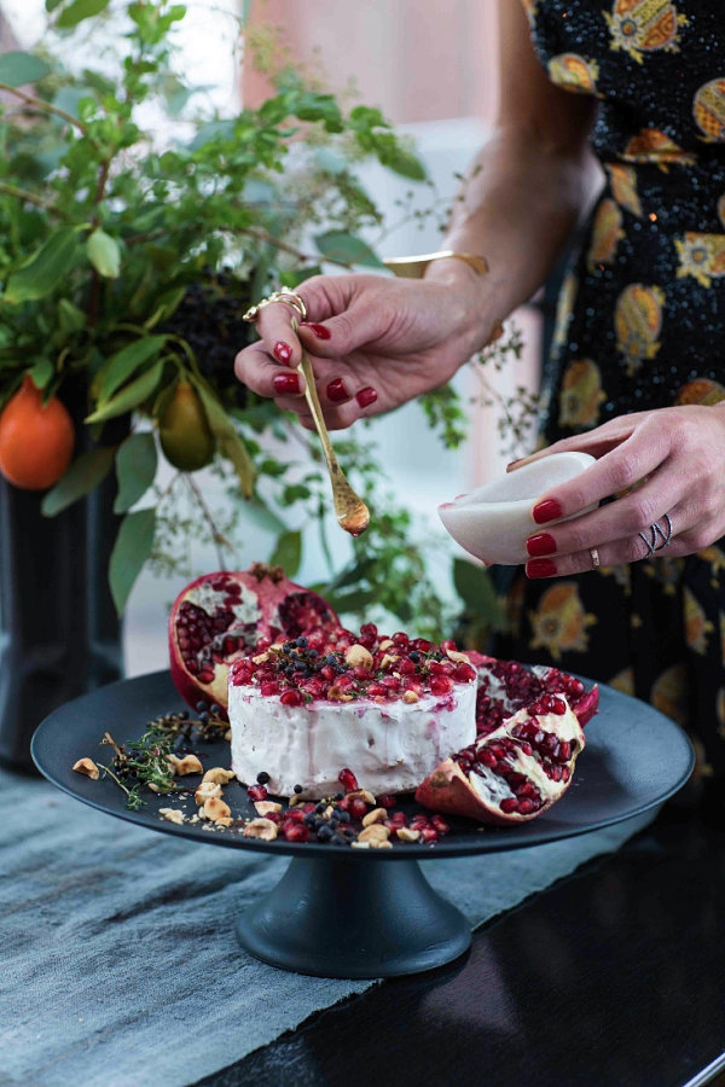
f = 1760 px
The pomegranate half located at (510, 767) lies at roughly 0.78 m from the camera.
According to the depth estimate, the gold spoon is 0.91 m from the camera.
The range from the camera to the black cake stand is 0.81 m.
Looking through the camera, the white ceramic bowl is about 0.80 m away.
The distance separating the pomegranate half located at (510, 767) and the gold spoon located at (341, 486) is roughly 0.19 m.
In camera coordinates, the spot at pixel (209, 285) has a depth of 1.00 m.
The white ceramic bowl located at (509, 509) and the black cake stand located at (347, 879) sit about 0.19 m from each other.
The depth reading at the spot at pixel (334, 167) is 1.08 m.
